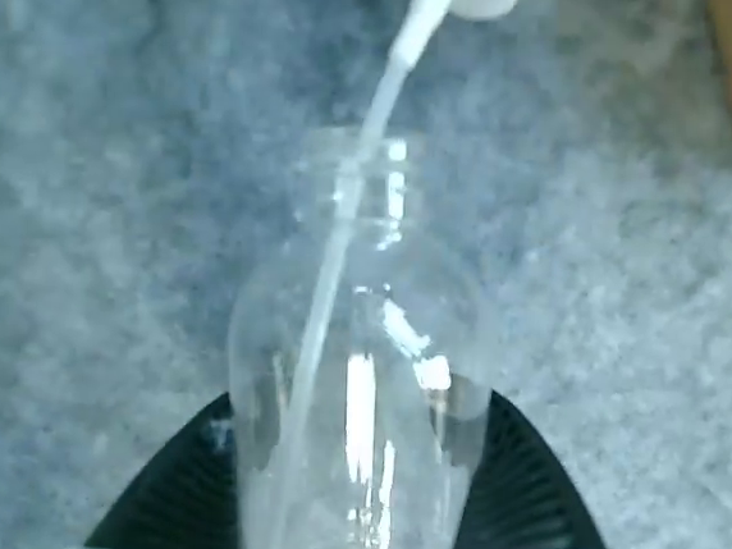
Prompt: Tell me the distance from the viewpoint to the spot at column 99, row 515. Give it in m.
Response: about 0.126 meters

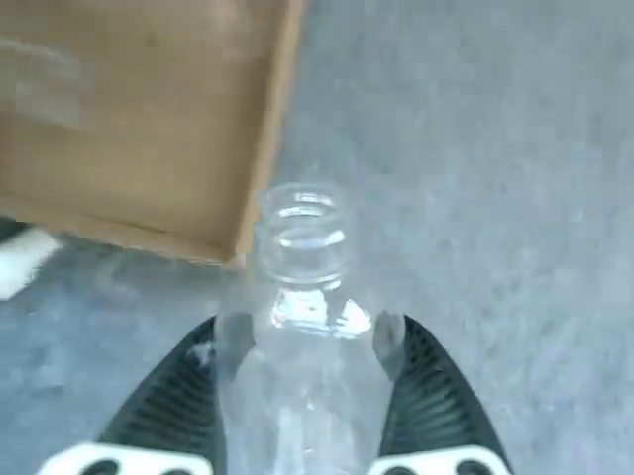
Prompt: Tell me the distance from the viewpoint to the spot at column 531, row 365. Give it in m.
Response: about 0.255 meters

